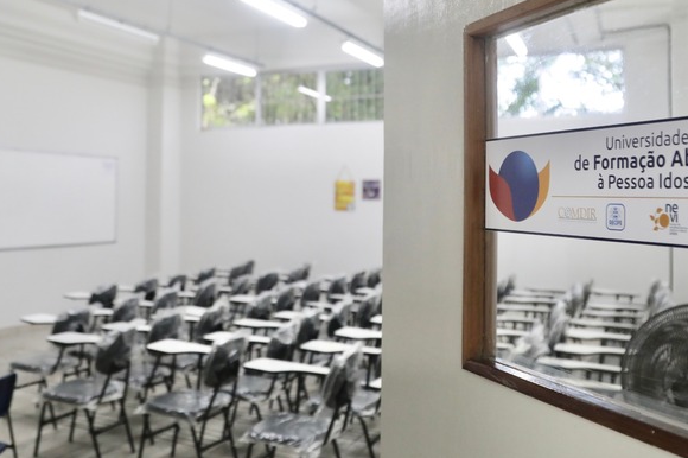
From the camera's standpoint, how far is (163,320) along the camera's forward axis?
4538 millimetres

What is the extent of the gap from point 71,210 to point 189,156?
2290mm

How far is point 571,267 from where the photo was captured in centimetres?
765

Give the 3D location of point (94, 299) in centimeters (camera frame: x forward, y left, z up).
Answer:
(637, 255, -72)

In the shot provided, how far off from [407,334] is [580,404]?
93cm

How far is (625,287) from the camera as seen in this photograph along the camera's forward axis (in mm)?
7237

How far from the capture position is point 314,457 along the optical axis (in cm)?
313

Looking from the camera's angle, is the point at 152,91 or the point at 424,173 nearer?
the point at 424,173

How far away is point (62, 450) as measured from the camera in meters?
4.10

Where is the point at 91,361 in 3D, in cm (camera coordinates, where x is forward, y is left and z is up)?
(506, 204, -107)

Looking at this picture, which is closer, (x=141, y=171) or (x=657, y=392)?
(x=657, y=392)

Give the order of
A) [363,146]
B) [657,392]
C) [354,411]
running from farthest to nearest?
1. [363,146]
2. [354,411]
3. [657,392]

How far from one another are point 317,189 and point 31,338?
14.5 ft

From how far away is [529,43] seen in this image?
2.08 m

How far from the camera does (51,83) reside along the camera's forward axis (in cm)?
868

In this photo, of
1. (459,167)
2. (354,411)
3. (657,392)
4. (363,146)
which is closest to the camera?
(657,392)

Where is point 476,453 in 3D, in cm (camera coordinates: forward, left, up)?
(214, -46, -78)

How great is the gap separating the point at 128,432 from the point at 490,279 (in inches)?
116

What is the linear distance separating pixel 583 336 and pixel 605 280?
11.7ft

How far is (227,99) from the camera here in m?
10.4

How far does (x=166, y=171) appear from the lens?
33.8 feet

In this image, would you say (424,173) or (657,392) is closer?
(657,392)

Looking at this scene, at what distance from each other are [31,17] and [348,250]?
5.44 metres
